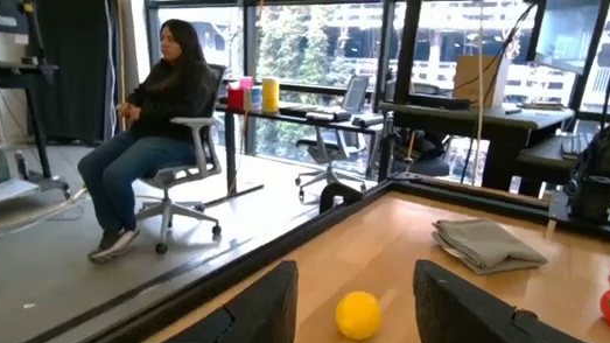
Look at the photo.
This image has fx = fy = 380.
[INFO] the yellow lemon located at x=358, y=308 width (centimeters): 4.1
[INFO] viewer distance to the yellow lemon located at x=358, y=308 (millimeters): 351
